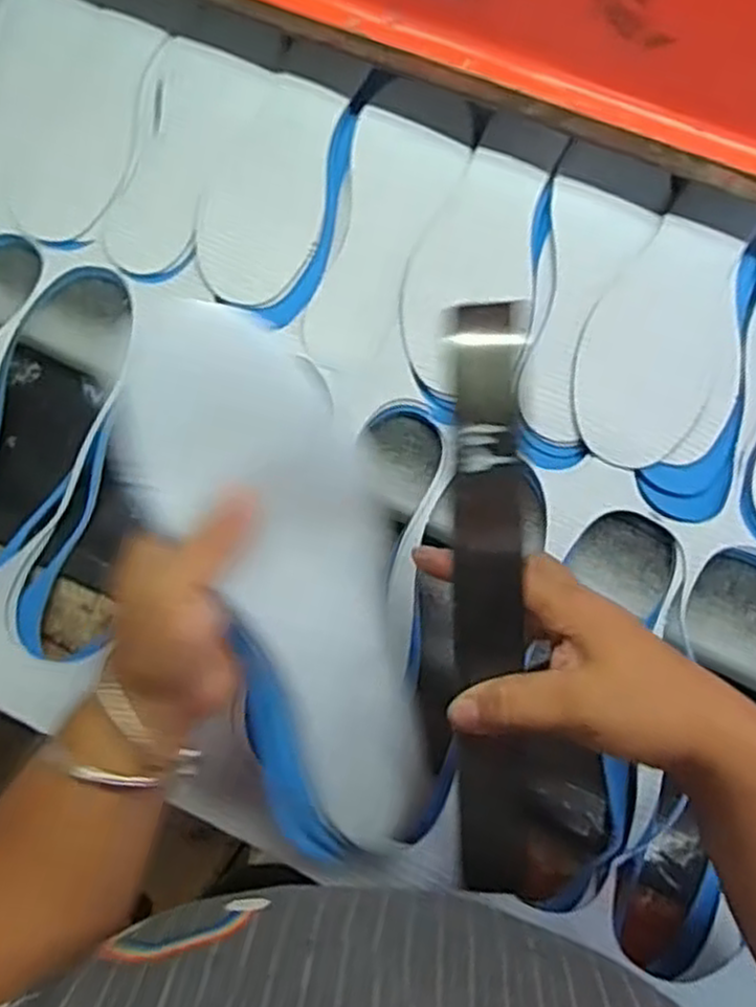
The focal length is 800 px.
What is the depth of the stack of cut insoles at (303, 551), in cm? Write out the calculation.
Opposite edges: (158, 302), (400, 836)
Real size ~ 27.1 cm
Size in the image = sqrt((400 - 158)**2 + (836 - 302)**2) = 586 px
Depth = focal length * real size / size in the image = 800 * 27.1 / 586 = 37.0 cm
